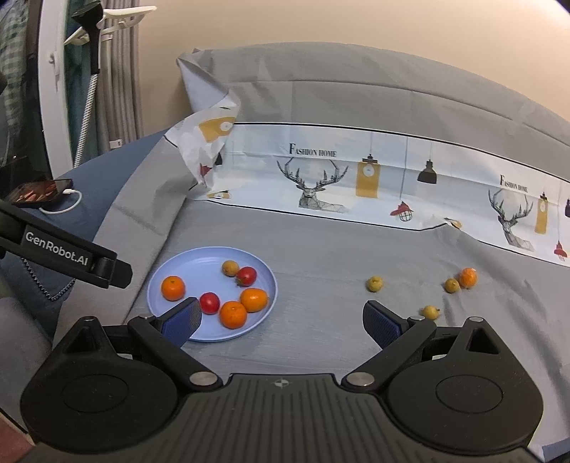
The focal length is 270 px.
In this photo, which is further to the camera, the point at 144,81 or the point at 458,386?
the point at 144,81

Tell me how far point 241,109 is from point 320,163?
0.261 metres

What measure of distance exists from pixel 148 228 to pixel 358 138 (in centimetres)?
52.9

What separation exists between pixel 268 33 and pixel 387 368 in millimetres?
925

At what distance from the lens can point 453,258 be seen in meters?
0.474

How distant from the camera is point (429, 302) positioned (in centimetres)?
38.3

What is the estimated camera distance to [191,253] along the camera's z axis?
43.0 cm

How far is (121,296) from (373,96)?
0.686 meters

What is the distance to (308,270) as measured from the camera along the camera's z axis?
451 millimetres

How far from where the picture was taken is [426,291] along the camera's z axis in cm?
40.5

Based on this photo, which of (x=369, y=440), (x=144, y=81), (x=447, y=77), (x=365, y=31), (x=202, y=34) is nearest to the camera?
(x=369, y=440)

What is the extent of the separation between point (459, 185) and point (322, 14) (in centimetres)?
64.6

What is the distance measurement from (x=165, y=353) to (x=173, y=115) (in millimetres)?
1068

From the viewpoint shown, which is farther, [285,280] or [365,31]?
[365,31]

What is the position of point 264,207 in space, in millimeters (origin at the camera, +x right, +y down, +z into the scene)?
(-44, -71, 622)

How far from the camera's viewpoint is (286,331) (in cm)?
34.3

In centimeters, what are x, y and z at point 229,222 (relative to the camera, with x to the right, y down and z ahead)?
(-11.5, -3.5, 56.3)

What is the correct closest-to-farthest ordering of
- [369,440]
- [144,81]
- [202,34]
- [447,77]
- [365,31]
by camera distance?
[369,440] < [447,77] < [365,31] < [202,34] < [144,81]

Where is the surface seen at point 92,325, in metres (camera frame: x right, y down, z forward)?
(-0.068, 0.031, 0.073)

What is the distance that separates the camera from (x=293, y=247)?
0.502m

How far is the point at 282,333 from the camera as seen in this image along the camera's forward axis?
340 mm

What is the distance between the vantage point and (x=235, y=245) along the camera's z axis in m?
0.497

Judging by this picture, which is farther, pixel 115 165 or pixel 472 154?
pixel 472 154
